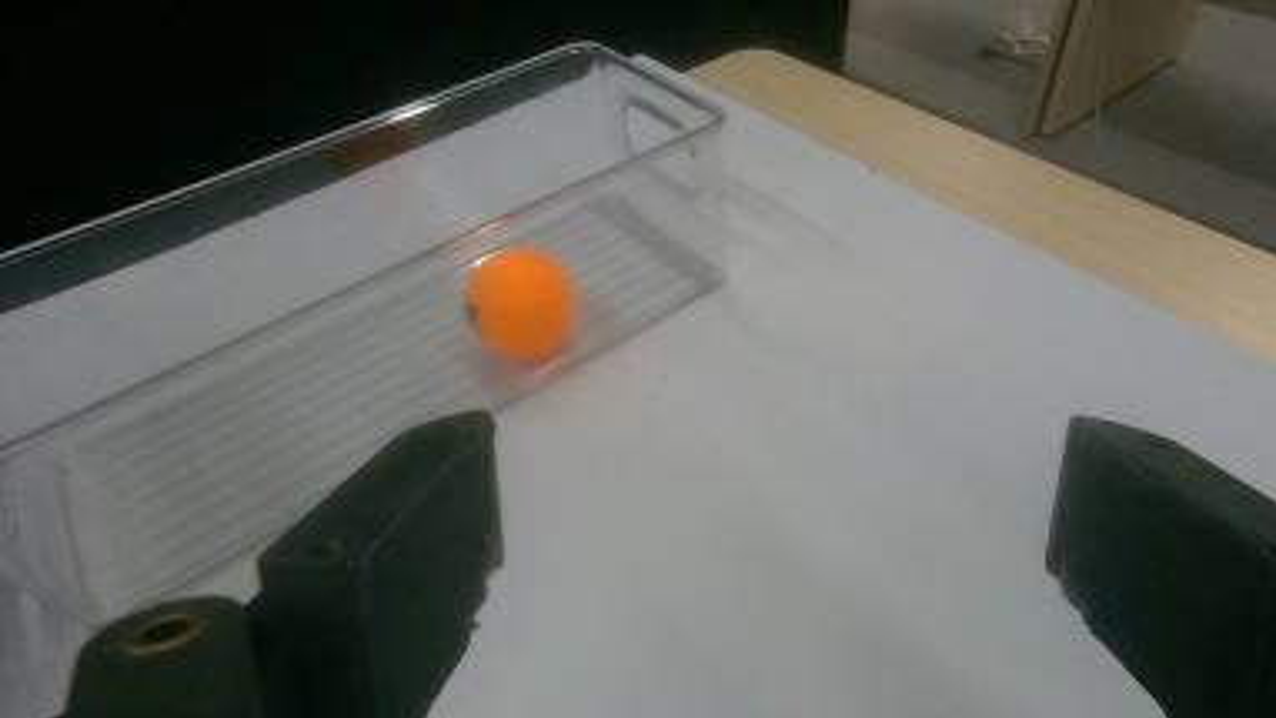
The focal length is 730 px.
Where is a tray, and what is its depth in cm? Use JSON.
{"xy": [339, 218], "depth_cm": 28.6}
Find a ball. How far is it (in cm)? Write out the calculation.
Position in the image: (519, 302)
Opposite edges: (482, 342), (560, 264)
Span in the image = √((560 - 482)² + (342 - 264)²) = 110 px
True span ≈ 4.0 cm
Distance from the camera = focal length · true span / span in the image = 730 · 4.0 / 110 = 26.5 cm
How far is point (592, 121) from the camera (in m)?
0.333
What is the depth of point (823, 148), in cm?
38.5
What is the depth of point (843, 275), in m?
0.313
